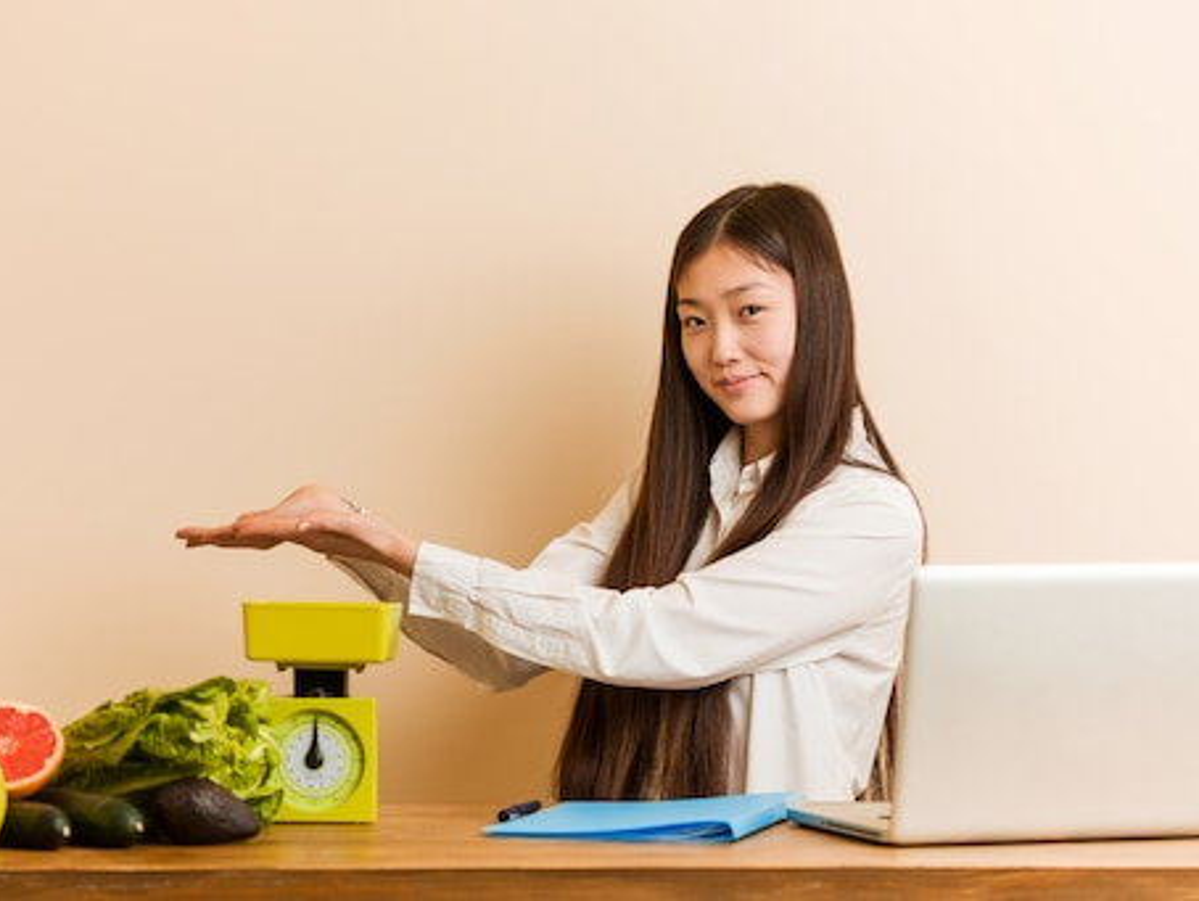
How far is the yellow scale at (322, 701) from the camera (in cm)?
236.5
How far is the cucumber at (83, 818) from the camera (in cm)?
207.6
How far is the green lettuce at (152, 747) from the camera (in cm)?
218.4
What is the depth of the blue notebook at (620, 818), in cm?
217.0
